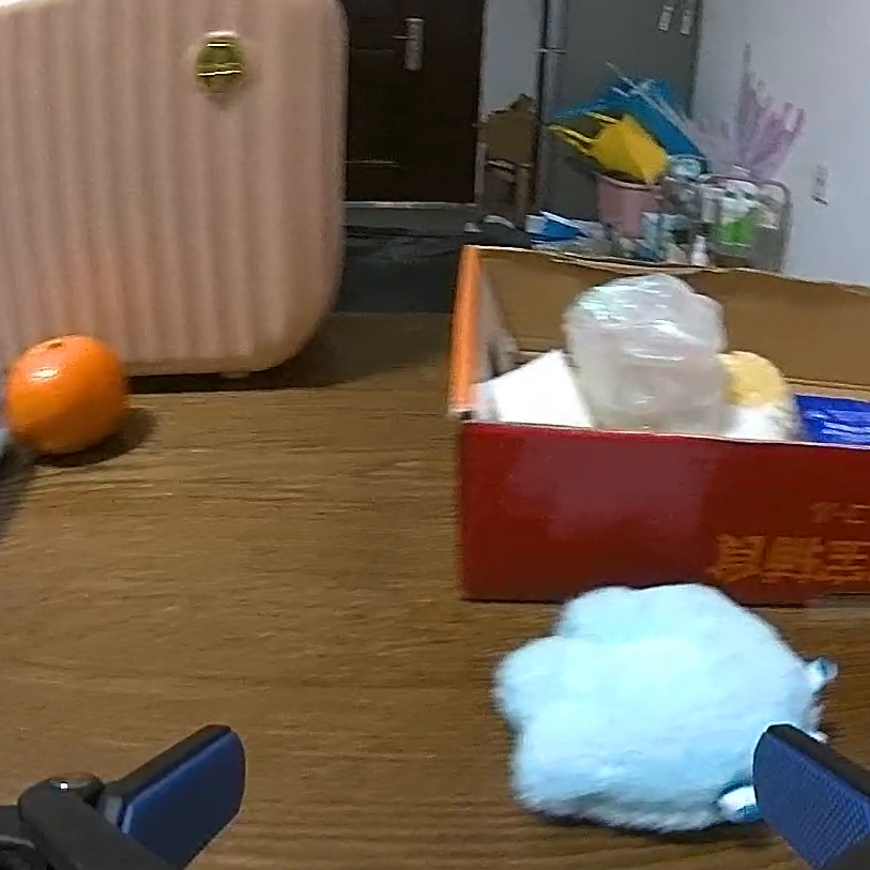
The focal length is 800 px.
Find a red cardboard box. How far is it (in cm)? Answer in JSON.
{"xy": [561, 514], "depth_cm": 25.9}
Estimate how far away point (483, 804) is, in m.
0.210
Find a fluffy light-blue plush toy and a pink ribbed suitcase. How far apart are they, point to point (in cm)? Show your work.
Fluffy light-blue plush toy: pixel (639, 712), depth ≈ 19.6 cm
Pink ribbed suitcase: pixel (109, 147), depth ≈ 33.2 cm
Gap across the image ≈ 33.2 cm
Depth gap = 33.2 - 19.6 = 13.6 cm
Total distance = sqrt(gap across the image^2 + depth gap^2) = sqrt(33.2^2 + 13.6^2) = 35.9 cm
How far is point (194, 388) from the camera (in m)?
0.420
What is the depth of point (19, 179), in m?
0.333
